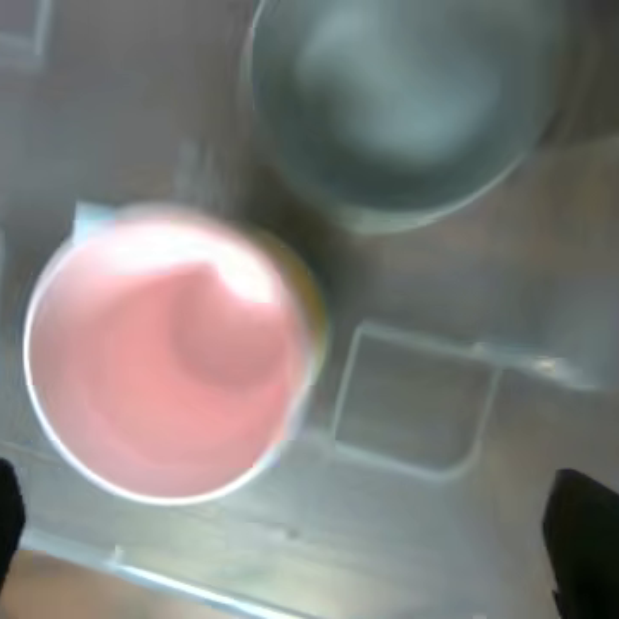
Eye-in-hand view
Query: I want to know how far the grey-green bowl near x=408, y=95 is from the camera. [m]
Result: 0.275
Query: Relative to the gripper's current aim, how far over and up or down is the grey-green bowl near x=408, y=95? [m] Positive means left and up.
Result: (-0.064, +0.052)
